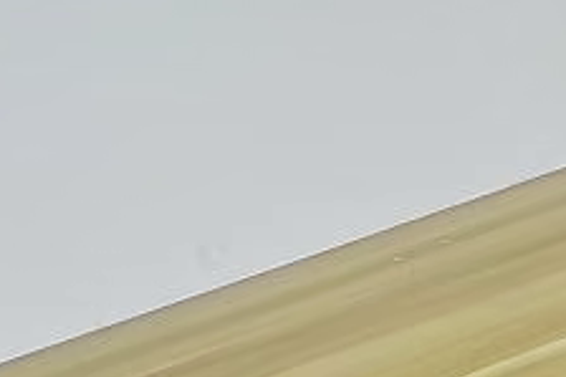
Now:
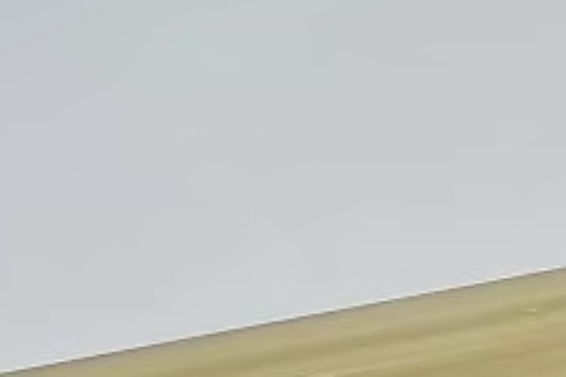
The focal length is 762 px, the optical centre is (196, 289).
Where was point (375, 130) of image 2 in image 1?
[220, 102]
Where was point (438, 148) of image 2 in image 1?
[284, 112]
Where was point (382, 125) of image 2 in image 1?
[227, 96]
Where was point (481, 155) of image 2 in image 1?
[326, 114]
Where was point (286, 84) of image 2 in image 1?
[126, 67]
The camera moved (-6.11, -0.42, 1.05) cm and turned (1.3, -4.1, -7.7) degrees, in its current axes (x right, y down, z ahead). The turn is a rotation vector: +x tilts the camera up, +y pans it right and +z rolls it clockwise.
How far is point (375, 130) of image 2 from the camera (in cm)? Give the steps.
Match in image 1: (220, 102)
Lens distortion: small
With the camera's turn undone = (220, 102) rotated by (-1.3, 4.1, 7.7) degrees = (298, 128)
Disparity in x = 298 - 375 = -77 px
Pixels from centre = 298 - 196 = 102 px
Depth = (focal length · move right - pixels from centre · move ahead) / disparity = (762 · (-6.11) - 102 · 1.05) / (-77) = (-4655.82 - 107.1) / (-77) = -4762.92 / (-77) = 61.9 cm
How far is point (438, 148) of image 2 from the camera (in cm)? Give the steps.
Match in image 1: (284, 112)
Lens distortion: small
With the camera's turn undone = (284, 112) rotated by (-1.3, 4.1, 7.7) degrees = (361, 145)
Disparity in x = 361 - 438 = -77 px
Pixels from centre = 361 - 196 = 165 px
Depth = (focal length · move right - pixels from centre · move ahead) / disparity = (762 · (-6.11) - 165 · 1.05) / (-77) = (-4655.82 - 173.25) / (-77) = -4829.07 / (-77) = 62.7 cm
